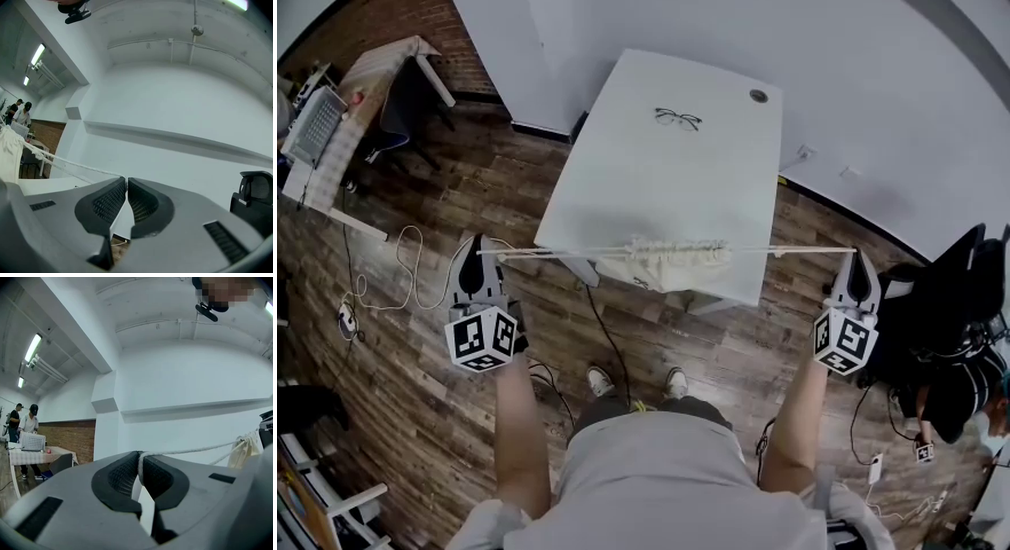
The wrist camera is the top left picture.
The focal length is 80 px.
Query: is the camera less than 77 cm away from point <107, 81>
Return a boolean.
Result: False
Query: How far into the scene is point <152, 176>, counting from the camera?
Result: About 86.1 cm
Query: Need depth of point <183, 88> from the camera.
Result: About 100.4 cm
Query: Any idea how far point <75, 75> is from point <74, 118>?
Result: About 78.6 cm
